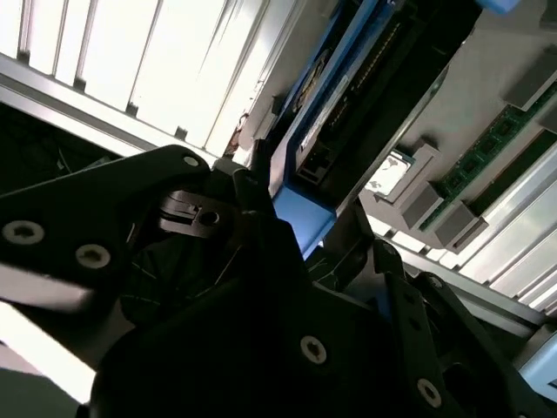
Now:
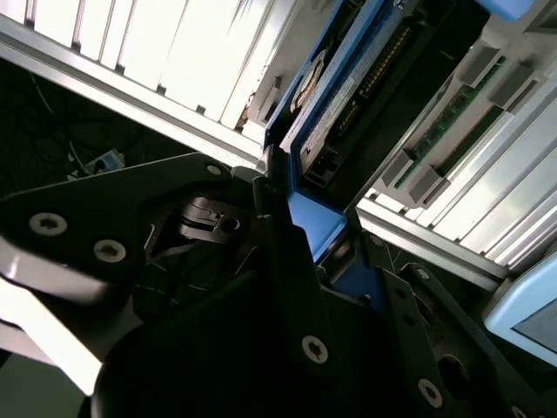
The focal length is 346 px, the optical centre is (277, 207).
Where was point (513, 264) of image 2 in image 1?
[551, 309]
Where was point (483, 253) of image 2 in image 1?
[516, 297]
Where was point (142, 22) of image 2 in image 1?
[104, 27]
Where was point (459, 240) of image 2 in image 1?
[489, 283]
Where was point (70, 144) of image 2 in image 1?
[59, 152]
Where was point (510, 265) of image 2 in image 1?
[547, 310]
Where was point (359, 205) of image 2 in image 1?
hidden
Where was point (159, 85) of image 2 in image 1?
[130, 104]
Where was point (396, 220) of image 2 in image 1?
[415, 261]
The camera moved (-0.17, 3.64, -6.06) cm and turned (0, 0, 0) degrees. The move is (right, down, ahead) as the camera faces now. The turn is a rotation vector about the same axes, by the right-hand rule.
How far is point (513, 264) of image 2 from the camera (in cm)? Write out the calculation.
In image 1: (551, 309)
Lens distortion: small
Without the rotation = (551, 309) rotated by (0, 0, 0) degrees = (551, 309)
Disparity in y = 309 - 264 = 45 px
Pixels from centre = 309 - 207 = 102 px
Depth = (focal length * move down - pixels from centre * move ahead) / disparity = (346 * 3.64 - 102 * (-6.06)) / 45 = (1259.44 - (-618.12)) / 45 = 1877.56 / 45 = 41.7 cm
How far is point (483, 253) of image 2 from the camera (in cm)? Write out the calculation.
In image 1: (516, 297)
Lens distortion: small
Without the rotation = (516, 297) rotated by (0, 0, 0) degrees = (516, 297)
Disparity in y = 297 - 253 = 44 px
Pixels from centre = 297 - 207 = 90 px
Depth = (focal length * move down - pixels from centre * move ahead) / disparity = (346 * 3.64 - 90 * (-6.06)) / 44 = (1259.44 - (-545.4)) / 44 = 1804.84 / 44 = 41.0 cm
